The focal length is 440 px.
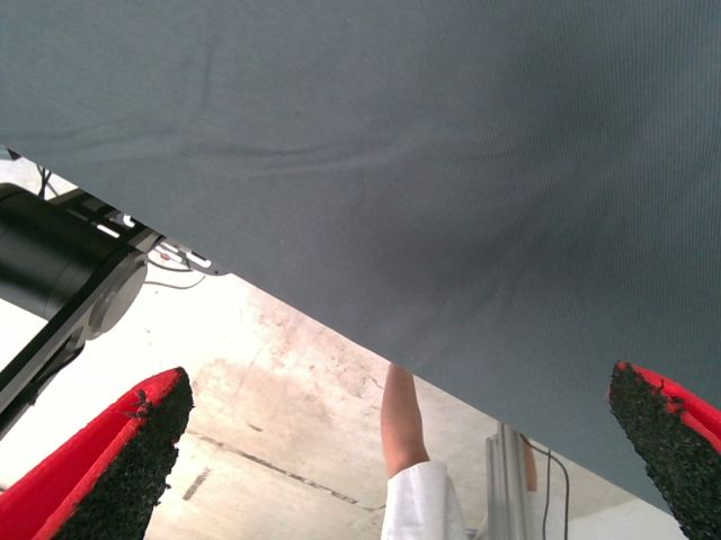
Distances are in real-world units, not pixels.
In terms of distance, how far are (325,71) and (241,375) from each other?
1.832 metres

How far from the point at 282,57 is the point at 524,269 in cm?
13.8

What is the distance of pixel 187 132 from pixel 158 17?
1.71 inches

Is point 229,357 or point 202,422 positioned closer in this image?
point 229,357

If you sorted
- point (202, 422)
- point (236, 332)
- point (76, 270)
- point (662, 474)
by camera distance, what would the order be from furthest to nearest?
1. point (202, 422)
2. point (236, 332)
3. point (76, 270)
4. point (662, 474)

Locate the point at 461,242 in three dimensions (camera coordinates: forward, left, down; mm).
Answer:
(199, -45, -16)

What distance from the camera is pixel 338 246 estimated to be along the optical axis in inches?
8.38

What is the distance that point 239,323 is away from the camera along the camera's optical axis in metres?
1.636

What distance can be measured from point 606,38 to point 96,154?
8.44 inches

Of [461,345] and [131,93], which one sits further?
[461,345]

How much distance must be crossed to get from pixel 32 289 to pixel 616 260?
53.9cm

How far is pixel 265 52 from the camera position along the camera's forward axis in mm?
161

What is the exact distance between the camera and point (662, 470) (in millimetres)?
81

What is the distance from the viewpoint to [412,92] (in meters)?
0.162

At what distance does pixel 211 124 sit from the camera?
0.599 feet

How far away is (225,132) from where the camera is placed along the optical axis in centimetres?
18.4

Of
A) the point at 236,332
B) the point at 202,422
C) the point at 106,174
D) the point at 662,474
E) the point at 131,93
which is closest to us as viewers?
the point at 662,474

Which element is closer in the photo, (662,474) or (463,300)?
(662,474)

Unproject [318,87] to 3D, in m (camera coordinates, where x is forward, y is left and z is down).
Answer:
(0.166, 0.018, -0.074)

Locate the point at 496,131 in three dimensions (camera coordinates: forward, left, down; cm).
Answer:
(16.6, -5.1, -5.7)

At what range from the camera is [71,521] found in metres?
0.059

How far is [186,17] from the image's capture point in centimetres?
15.8

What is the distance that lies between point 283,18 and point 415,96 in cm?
5.4
